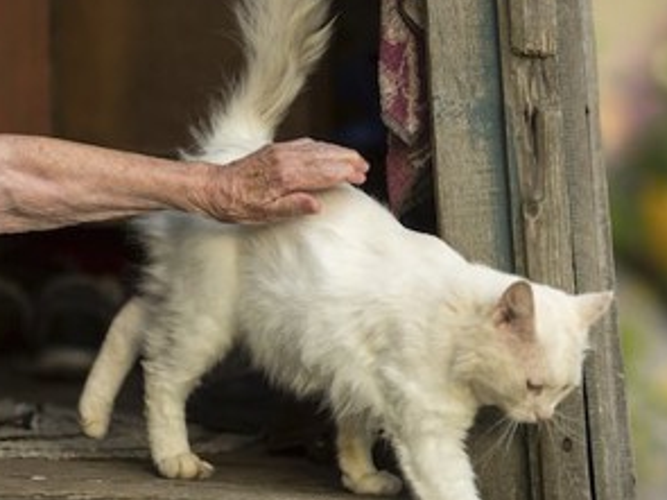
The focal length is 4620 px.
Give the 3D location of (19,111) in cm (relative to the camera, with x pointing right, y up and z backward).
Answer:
(-64, 28, -943)

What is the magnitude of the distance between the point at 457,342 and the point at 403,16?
758 millimetres

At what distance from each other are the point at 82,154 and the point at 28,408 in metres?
1.71

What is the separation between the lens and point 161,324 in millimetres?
7701

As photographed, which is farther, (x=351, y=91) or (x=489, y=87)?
(x=351, y=91)

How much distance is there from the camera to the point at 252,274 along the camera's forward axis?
24.5 ft

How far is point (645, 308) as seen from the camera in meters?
23.4

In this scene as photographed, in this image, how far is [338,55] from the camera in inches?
426

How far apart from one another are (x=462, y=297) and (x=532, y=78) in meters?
0.46

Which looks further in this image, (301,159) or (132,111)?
(132,111)

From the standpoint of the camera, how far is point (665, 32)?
78.7 ft

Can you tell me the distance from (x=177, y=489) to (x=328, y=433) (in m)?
0.56

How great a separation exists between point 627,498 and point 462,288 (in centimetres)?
57

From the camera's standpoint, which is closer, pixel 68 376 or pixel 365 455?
pixel 365 455

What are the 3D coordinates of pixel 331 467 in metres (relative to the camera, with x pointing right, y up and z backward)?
(0.00, -0.37, -7.86)

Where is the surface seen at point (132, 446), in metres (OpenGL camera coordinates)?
(-0.35, -0.35, -8.11)

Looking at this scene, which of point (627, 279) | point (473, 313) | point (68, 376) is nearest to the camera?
point (473, 313)

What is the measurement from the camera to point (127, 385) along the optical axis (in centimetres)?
939

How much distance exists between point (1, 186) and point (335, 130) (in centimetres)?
360

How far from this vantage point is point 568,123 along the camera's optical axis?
24.1 ft

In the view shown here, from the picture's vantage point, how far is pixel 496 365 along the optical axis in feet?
22.4

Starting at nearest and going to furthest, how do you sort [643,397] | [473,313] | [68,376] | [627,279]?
[473,313]
[68,376]
[643,397]
[627,279]

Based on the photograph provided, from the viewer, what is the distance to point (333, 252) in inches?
285
